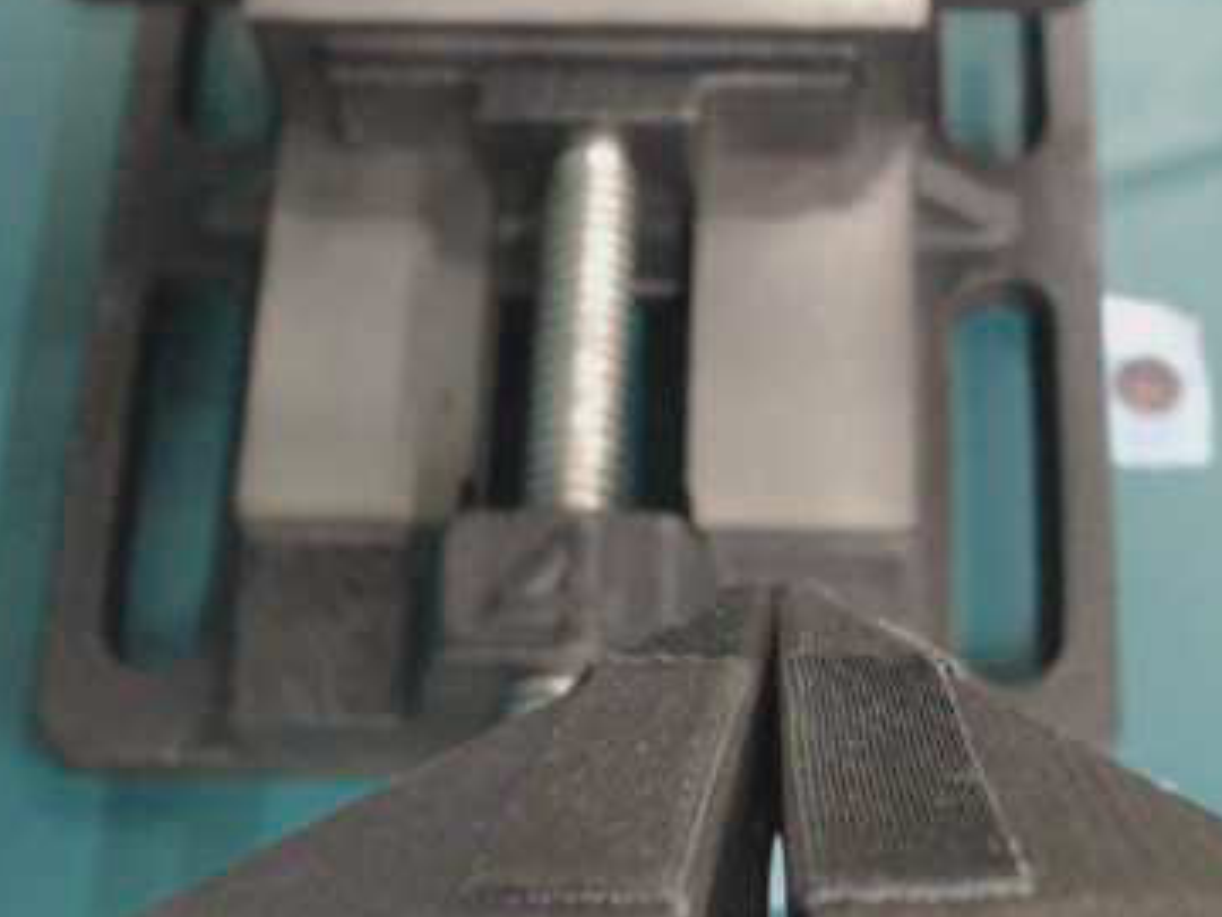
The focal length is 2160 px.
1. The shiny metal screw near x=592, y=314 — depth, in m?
0.301
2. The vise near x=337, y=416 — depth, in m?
0.305
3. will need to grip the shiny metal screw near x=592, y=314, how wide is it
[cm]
1.3
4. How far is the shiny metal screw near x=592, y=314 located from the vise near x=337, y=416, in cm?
3.9
